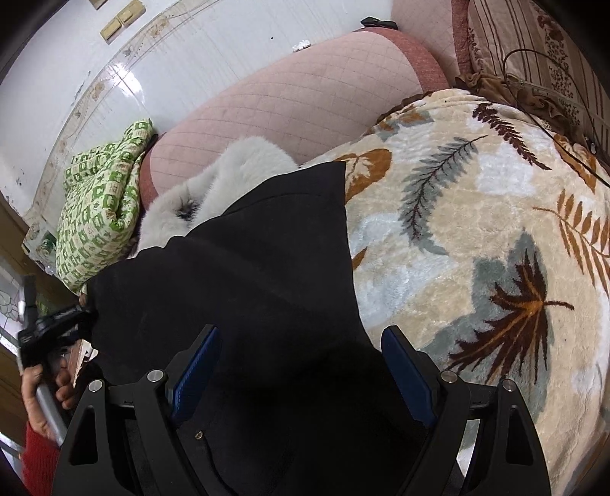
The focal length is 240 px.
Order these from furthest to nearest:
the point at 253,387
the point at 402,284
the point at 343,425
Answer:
1. the point at 402,284
2. the point at 253,387
3. the point at 343,425

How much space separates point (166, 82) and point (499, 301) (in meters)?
0.875

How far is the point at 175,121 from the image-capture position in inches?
22.28

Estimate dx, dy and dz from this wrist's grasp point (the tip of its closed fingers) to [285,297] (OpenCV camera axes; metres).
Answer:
(-0.012, -0.012, 0.032)

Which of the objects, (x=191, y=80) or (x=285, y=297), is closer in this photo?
(x=285, y=297)

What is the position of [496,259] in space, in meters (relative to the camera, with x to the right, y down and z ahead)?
(0.163, -0.003, 0.147)

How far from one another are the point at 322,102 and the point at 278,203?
0.990 feet

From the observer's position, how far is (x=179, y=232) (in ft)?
1.125

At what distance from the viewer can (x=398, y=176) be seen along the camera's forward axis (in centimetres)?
26.5

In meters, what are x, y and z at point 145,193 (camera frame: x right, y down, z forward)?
(-0.382, -0.170, 0.465)

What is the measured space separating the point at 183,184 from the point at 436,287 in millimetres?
454

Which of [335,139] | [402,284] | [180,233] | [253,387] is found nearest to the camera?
[253,387]

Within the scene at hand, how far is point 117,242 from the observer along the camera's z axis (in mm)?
439

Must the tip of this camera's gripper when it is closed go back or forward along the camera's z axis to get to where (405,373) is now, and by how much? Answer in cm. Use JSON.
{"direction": "back", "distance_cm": 4.5}

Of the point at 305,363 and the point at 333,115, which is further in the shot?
the point at 333,115

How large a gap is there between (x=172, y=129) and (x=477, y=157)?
640 mm

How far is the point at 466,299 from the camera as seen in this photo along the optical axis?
0.147 metres

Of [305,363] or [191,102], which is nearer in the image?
[305,363]

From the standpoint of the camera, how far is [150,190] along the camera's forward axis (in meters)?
0.458

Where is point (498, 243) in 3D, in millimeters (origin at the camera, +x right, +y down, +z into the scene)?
(172, -17, 150)

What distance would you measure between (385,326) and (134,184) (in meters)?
0.619

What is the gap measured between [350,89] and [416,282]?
387 mm

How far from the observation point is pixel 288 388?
0.135 meters

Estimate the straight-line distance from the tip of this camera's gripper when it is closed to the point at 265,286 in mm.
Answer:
50

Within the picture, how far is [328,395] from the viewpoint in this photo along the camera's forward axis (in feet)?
0.426

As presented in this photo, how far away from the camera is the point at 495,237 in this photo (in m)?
0.154

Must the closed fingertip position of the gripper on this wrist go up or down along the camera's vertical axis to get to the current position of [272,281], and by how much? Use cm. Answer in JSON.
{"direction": "up", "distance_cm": 2.3}
